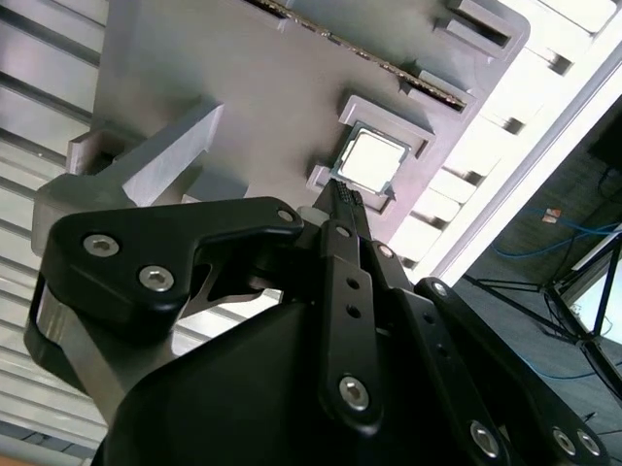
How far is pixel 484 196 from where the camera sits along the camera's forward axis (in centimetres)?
26.2

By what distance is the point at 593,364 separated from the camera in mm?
947

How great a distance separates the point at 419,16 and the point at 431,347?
0.188 m

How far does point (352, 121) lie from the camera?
22.5 centimetres

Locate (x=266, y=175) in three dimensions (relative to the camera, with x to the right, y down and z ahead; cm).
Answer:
(-2.9, -3.8, 25.7)

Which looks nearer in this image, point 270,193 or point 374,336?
point 374,336

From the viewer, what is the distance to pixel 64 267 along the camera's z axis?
0.226 ft

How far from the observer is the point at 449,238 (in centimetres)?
28.1

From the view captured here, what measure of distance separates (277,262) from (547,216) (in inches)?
51.67

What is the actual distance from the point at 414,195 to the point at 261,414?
0.718ft

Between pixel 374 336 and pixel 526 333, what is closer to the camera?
pixel 374 336

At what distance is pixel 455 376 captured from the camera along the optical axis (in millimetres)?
78

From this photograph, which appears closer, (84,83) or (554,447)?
(554,447)

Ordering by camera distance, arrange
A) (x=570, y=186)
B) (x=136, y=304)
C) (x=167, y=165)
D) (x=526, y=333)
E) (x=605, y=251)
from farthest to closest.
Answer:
(x=526, y=333)
(x=570, y=186)
(x=605, y=251)
(x=167, y=165)
(x=136, y=304)

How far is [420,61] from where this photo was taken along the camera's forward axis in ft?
0.707

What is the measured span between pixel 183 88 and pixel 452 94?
0.510 ft

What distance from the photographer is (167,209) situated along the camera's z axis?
0.309 ft

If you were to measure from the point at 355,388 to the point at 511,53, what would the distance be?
0.705ft

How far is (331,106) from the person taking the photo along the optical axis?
0.231 m

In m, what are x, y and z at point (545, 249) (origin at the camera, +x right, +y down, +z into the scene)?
(0.773, 0.058, 1.251)

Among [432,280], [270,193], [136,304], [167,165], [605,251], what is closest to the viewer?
[136,304]

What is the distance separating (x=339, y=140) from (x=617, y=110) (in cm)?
113.0

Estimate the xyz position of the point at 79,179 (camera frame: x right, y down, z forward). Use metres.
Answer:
(-0.076, -0.017, 0.126)
